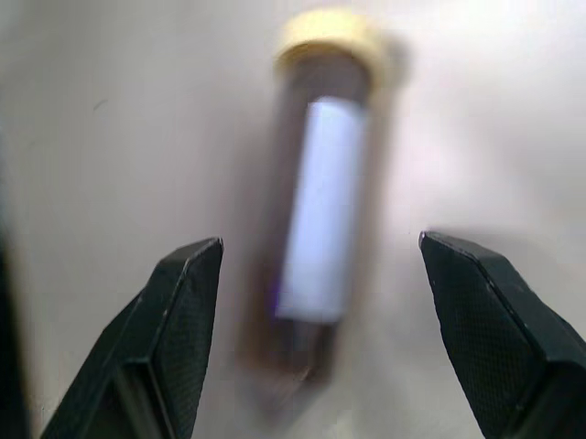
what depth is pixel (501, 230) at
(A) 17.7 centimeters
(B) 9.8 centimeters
B
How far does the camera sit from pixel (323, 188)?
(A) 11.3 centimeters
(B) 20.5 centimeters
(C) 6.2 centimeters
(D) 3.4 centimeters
A
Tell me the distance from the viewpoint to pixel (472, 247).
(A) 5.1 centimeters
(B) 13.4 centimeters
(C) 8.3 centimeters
C
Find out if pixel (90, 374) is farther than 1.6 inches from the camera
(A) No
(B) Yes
B
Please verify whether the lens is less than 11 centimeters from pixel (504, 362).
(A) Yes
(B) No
A
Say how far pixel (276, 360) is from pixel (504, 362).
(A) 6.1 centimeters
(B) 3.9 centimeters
A
